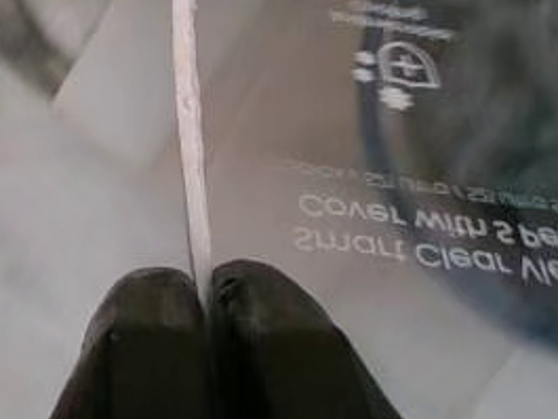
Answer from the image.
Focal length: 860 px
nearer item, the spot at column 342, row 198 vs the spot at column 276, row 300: The spot at column 276, row 300
